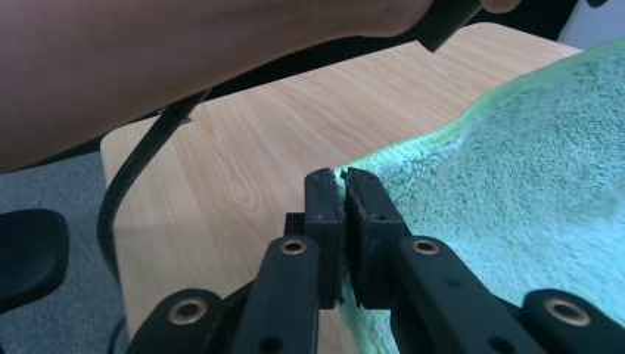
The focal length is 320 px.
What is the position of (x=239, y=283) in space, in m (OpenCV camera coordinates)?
(-0.046, 0.068, 0.204)

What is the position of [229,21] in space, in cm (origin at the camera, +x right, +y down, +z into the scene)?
(-3.0, -5.8, 11.8)

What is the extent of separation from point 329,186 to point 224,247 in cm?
15.0

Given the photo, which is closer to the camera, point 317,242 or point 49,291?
point 317,242

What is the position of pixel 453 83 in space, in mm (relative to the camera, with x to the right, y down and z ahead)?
(171, -114, 383)

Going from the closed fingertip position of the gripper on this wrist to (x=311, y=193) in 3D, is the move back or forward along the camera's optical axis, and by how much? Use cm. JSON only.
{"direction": "back", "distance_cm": 1.8}

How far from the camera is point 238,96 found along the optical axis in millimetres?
379

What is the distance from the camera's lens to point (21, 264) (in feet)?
0.789

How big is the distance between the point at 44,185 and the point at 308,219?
1.563 m

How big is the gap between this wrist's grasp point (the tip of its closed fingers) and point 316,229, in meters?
0.035

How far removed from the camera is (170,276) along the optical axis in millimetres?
209

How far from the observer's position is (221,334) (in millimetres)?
57

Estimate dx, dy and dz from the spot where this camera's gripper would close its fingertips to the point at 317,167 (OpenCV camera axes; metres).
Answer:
(-0.003, -0.017, 0.169)

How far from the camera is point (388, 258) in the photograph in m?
0.078

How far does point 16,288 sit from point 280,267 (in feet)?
0.878

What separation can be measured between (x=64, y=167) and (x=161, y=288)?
4.780 feet

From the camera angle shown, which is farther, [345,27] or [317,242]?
[345,27]

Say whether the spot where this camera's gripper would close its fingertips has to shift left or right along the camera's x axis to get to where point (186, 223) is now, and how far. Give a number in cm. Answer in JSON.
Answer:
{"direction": "left", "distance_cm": 10.3}

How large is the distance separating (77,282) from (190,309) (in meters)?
1.132

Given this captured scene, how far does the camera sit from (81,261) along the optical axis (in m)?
0.980

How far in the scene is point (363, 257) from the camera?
0.261 feet

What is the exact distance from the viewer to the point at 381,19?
0.135 meters

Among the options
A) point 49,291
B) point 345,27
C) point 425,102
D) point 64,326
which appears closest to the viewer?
point 345,27

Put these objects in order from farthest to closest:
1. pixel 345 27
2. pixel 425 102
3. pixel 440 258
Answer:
pixel 425 102 > pixel 345 27 > pixel 440 258

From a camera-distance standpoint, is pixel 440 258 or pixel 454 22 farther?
pixel 454 22

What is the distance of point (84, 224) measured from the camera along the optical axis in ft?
3.564

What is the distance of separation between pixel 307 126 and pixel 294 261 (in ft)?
0.884
